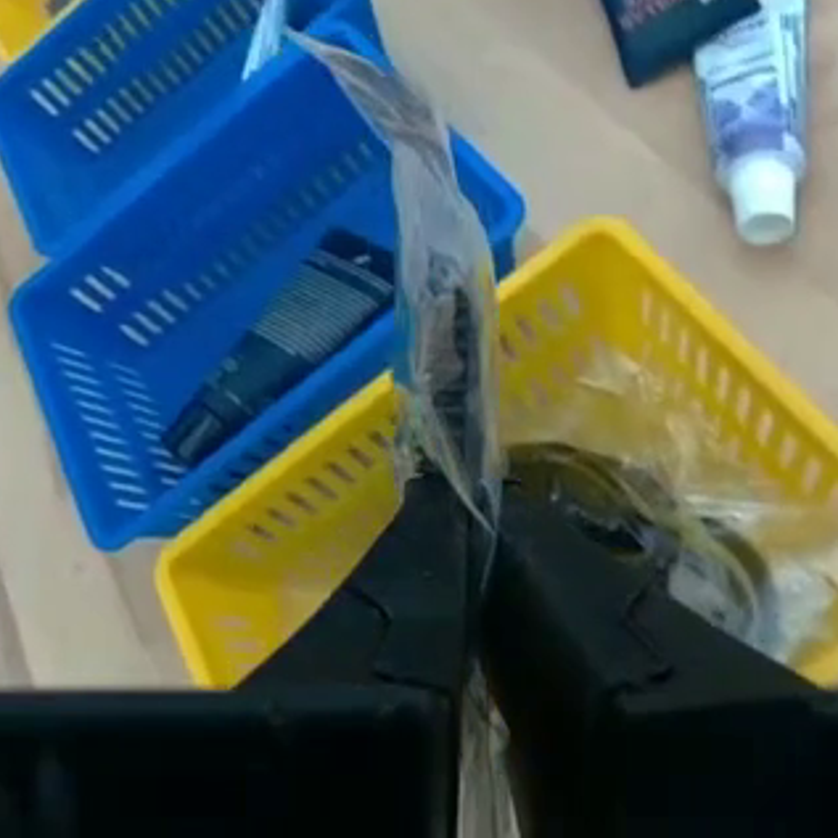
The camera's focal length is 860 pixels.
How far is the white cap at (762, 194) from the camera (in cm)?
23.9
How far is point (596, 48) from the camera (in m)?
0.30
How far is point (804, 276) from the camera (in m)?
0.24
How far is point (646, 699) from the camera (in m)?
0.06
